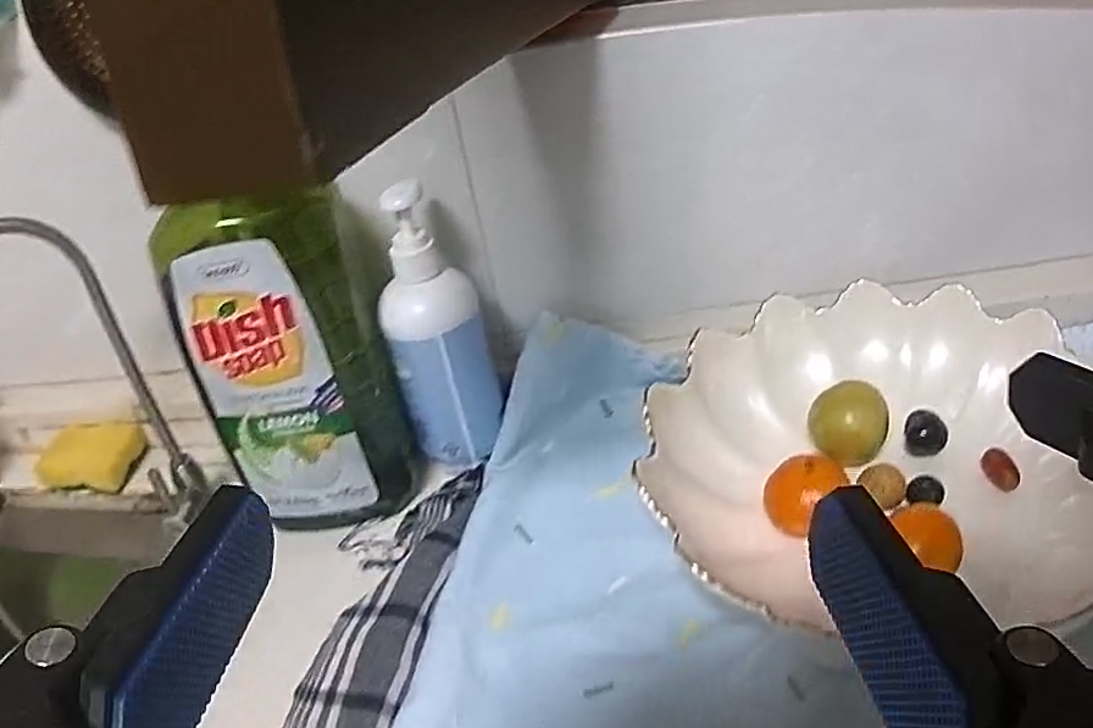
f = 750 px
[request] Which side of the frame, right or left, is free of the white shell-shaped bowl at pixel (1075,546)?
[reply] left
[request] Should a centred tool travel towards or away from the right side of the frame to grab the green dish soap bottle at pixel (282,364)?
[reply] away from
